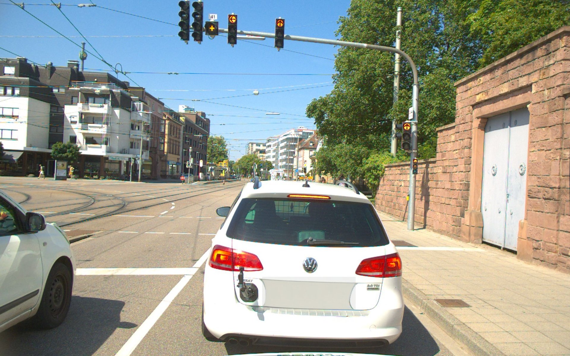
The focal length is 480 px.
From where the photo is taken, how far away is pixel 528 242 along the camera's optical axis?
8.93m

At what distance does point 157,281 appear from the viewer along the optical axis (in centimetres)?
664

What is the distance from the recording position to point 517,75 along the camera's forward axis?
9629 mm

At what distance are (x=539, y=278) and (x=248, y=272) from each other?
535cm

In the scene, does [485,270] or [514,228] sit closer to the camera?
[485,270]

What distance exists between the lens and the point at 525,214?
9.49 metres

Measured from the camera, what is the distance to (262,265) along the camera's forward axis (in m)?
3.67

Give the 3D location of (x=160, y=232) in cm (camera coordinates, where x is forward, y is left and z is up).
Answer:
(1219, 328, -139)

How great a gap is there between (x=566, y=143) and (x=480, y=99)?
140 inches

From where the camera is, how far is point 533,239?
8.78 m

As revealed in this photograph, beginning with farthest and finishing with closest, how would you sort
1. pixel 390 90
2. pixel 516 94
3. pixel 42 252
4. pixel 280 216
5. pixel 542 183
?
pixel 390 90 > pixel 516 94 > pixel 542 183 > pixel 42 252 > pixel 280 216

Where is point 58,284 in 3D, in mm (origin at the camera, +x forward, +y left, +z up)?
(4649, 2242, -1014)

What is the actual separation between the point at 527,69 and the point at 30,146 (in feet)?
223

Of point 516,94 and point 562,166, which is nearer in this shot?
point 562,166

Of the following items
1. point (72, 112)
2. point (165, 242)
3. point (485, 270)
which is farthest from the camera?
point (72, 112)

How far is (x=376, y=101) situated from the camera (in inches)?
1087

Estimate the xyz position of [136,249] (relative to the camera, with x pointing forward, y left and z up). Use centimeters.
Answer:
(937, 299, -139)

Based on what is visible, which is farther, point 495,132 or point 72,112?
point 72,112

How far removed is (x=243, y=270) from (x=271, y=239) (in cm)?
31

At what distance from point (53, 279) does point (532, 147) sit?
823cm

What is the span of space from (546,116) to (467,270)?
3114 mm

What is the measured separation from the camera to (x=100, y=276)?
694 cm

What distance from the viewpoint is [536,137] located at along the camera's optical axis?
8774 millimetres
